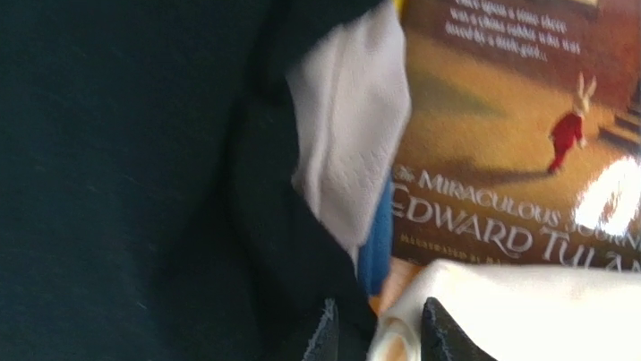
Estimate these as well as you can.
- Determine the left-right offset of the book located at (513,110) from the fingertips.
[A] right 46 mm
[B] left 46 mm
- A
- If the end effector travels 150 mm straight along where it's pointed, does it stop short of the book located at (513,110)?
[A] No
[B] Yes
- A
